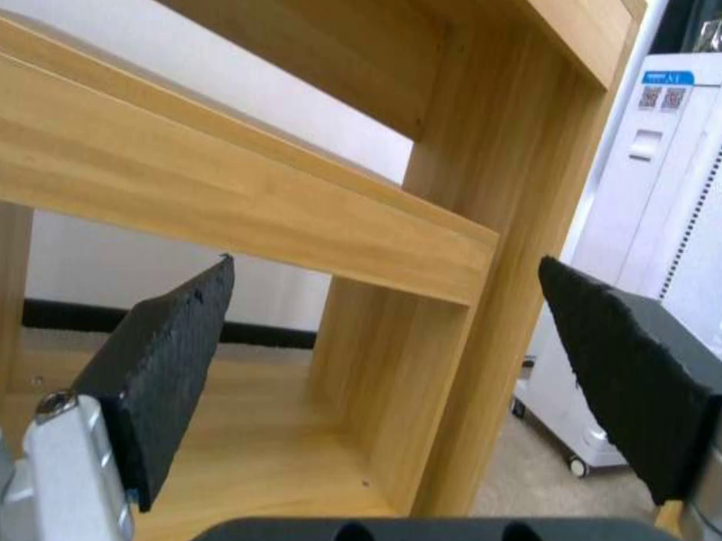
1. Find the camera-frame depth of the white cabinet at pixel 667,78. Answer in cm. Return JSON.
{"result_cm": 96.0}
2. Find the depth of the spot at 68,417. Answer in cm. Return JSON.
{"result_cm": 6.4}
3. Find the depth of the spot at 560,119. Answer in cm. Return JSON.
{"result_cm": 47.0}
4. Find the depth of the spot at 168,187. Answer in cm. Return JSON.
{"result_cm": 27.4}
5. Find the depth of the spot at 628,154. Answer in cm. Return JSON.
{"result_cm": 99.7}
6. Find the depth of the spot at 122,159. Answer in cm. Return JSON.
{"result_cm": 25.4}
